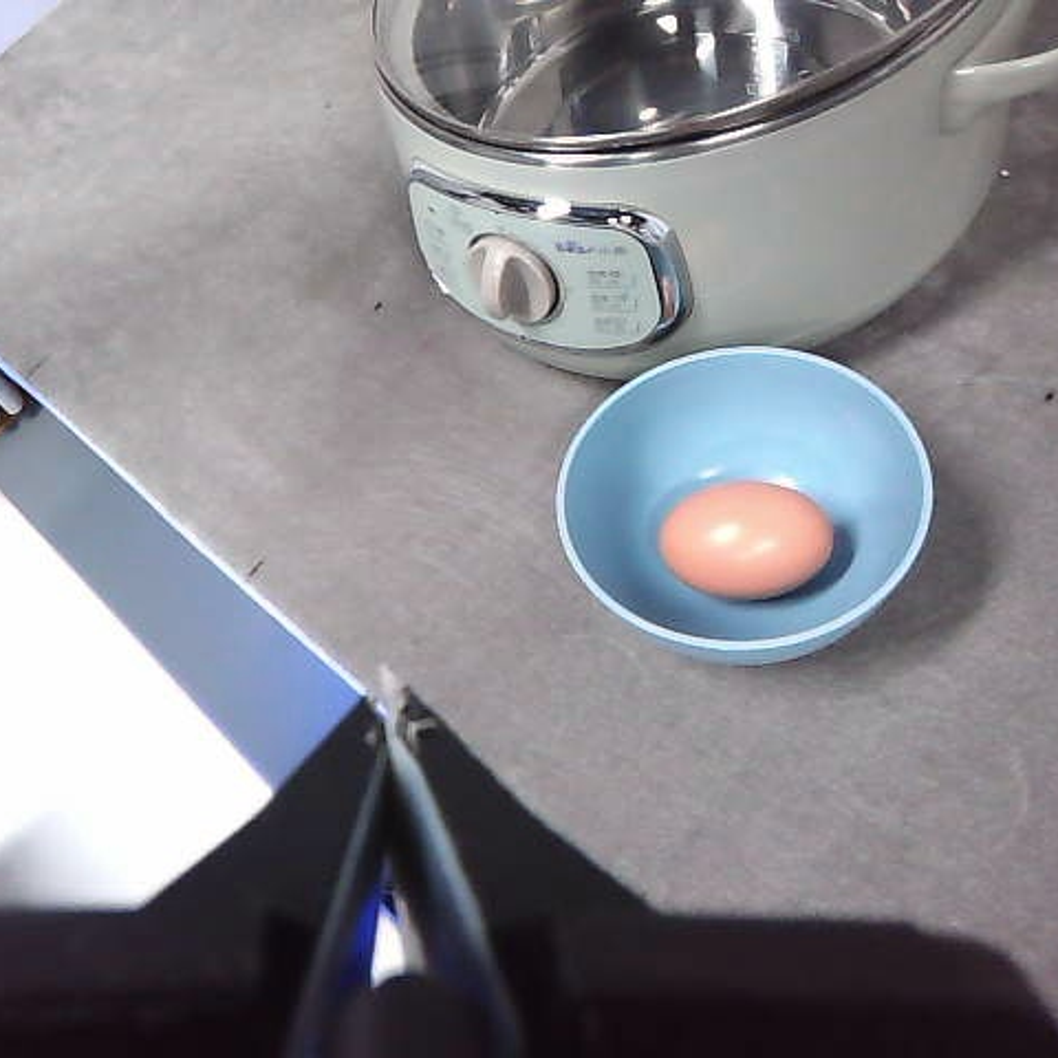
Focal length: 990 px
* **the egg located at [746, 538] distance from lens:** 0.348 meters
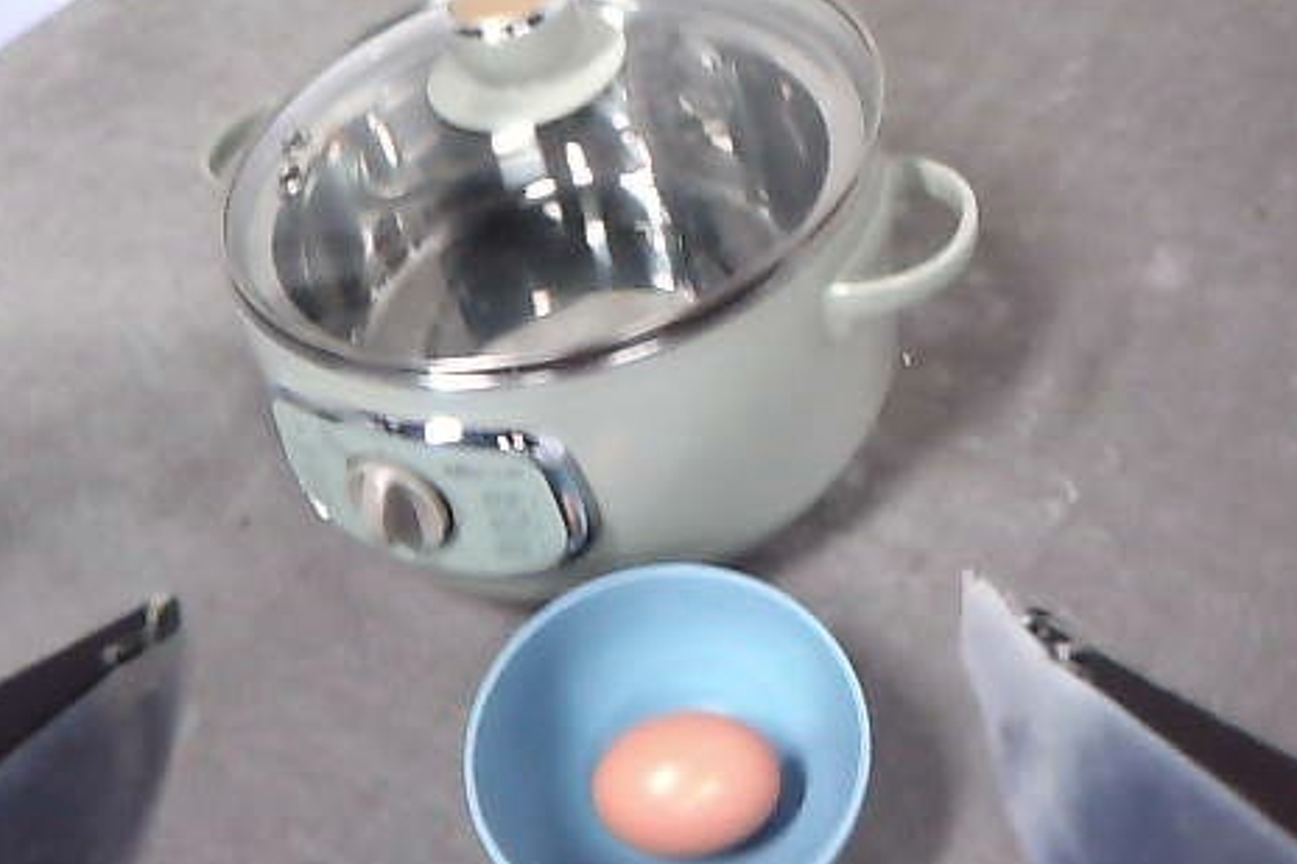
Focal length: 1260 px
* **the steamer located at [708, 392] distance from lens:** 0.391 meters
